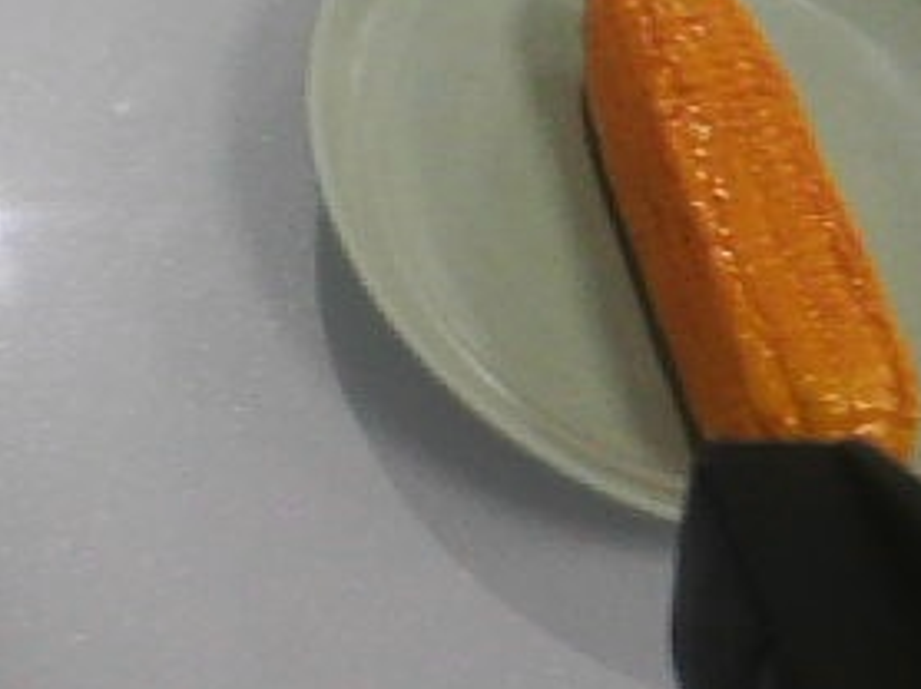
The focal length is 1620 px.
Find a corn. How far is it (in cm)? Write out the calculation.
Pixel: (753, 263)
Endpoints: (630, 247), (829, 174)
Apparent size = sqrt((829 - 630)^2 + (247 - 174)^2) = 212 px
Real size ≈ 4.3 cm
Distance from the camera = focal length * real size / apparent size = 1620 * 4.3 / 212 = 32.9 cm
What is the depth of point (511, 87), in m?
0.38
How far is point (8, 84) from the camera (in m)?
0.37
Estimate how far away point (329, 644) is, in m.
0.31
